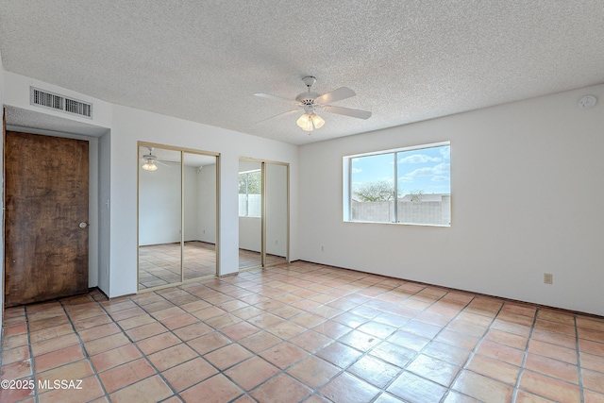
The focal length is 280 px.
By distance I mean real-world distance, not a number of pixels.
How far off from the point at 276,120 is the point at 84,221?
10.4 feet

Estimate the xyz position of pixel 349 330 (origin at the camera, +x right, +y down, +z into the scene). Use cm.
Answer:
(48, 131, 282)

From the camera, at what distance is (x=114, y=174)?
12.2ft

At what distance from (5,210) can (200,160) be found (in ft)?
8.09

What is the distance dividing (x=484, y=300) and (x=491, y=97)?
2.62m

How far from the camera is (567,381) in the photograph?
2021mm

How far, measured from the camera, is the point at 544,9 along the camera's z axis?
6.24ft

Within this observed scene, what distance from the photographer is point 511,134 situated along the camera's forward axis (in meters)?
3.63

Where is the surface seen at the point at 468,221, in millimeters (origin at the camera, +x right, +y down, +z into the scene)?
(2386, 284, 3980)

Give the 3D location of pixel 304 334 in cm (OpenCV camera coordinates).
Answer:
(2, 131, 274)

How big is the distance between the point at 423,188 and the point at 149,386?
14.0 ft

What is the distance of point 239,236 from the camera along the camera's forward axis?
5.33 metres

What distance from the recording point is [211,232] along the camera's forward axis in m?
4.93

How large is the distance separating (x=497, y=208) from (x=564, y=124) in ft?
3.93

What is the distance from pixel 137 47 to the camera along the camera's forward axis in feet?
7.73

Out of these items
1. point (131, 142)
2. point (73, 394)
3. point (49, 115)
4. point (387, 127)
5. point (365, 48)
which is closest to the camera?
point (73, 394)

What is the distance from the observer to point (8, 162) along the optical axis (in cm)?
344

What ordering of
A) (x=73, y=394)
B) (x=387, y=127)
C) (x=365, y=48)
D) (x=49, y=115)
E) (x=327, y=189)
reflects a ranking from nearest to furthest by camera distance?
1. (x=73, y=394)
2. (x=365, y=48)
3. (x=49, y=115)
4. (x=387, y=127)
5. (x=327, y=189)

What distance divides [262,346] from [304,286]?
6.17ft

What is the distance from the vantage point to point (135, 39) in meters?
2.23

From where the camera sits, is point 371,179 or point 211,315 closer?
point 211,315

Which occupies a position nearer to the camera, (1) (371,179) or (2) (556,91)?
(2) (556,91)

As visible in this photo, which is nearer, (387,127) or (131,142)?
(131,142)
